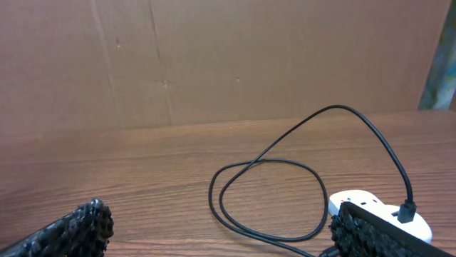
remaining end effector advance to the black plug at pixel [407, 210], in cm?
about 10.5 cm
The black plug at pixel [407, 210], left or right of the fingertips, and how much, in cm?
right: 18.3 cm
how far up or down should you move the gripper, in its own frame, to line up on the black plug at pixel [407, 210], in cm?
down: 10.1 cm
